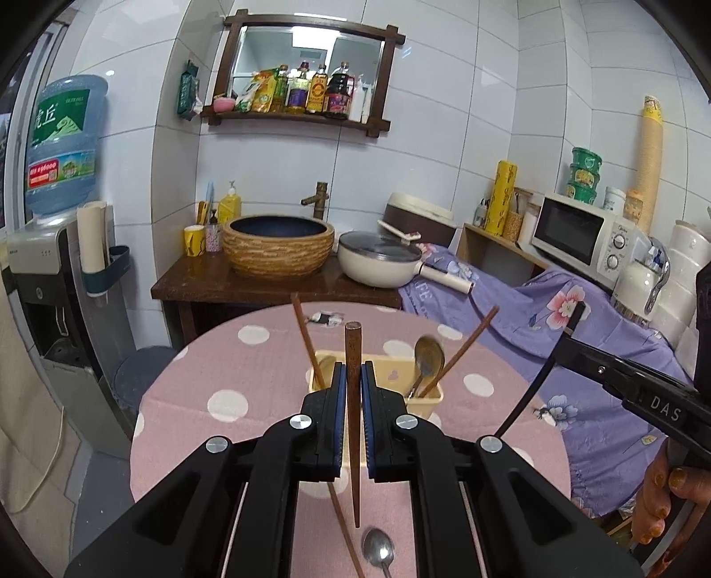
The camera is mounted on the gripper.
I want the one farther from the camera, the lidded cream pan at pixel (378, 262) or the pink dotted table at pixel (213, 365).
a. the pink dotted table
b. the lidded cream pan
b
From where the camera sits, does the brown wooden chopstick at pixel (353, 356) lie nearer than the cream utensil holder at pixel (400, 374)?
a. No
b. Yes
b
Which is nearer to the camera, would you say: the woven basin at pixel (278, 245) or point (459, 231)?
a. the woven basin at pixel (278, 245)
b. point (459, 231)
a
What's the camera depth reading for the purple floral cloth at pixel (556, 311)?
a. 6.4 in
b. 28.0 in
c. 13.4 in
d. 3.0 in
b
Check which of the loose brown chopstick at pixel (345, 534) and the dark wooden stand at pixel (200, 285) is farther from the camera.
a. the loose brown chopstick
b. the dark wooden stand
b
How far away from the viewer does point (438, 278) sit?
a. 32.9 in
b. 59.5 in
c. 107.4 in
a
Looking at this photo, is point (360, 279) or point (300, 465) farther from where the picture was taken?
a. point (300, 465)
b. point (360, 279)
b
